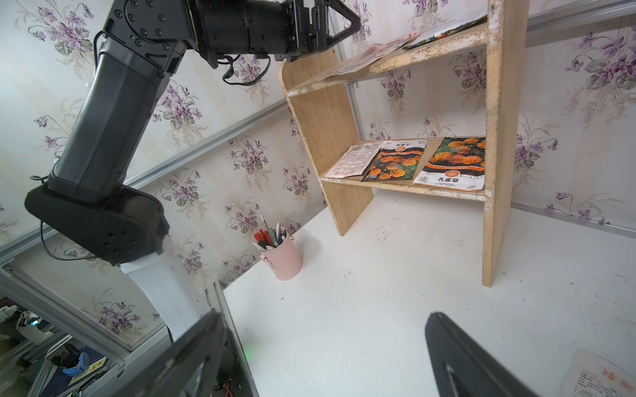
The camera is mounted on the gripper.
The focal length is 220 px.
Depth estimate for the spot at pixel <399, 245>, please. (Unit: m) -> 0.607 metres
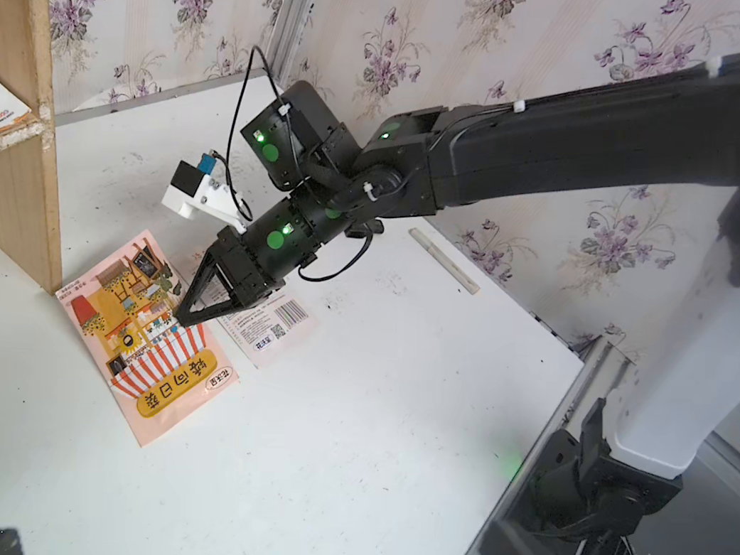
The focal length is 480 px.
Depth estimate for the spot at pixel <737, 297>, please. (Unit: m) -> 0.378 metres
